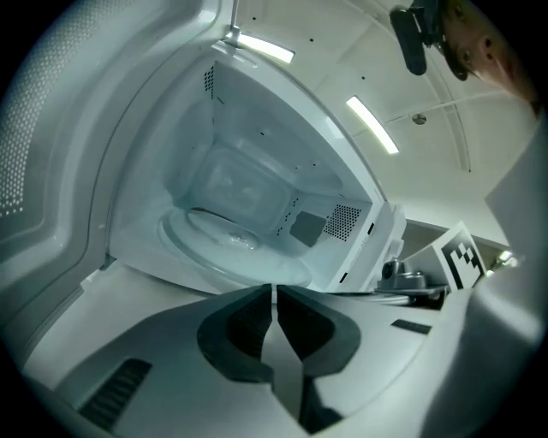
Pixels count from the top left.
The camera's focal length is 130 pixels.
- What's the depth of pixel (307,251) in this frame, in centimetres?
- Its depth is about 27 centimetres.
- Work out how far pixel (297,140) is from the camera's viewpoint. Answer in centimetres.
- The depth is 18 centimetres.
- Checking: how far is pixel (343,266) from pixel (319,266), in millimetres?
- About 45 millimetres.
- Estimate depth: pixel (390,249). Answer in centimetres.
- 20 centimetres or so.
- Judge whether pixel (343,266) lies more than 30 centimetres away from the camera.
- Nope
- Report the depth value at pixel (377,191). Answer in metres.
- Around 0.19 metres.
